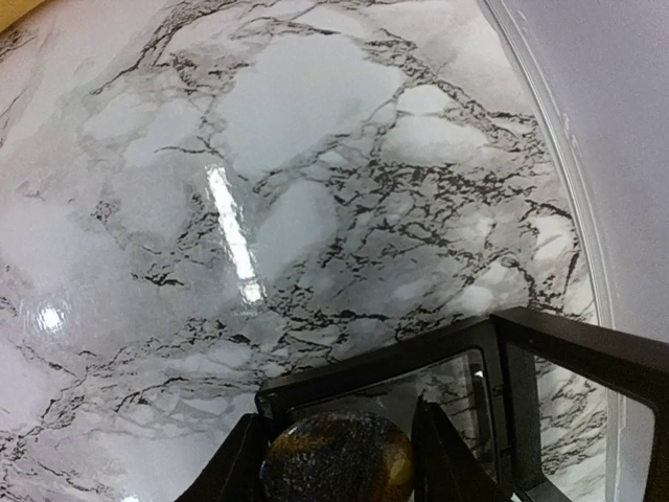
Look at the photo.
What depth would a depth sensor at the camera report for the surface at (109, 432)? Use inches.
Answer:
3.8 inches
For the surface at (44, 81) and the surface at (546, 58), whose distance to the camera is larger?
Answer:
The surface at (546, 58)
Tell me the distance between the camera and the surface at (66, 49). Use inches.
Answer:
3.8 inches
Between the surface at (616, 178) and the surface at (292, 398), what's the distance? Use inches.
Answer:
6.8 inches
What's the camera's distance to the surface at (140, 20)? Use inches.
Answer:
3.9 inches
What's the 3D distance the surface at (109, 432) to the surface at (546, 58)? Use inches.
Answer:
10.0 inches
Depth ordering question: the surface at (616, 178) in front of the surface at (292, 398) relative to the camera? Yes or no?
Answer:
No
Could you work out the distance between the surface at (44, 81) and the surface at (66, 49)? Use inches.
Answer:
0.6 inches
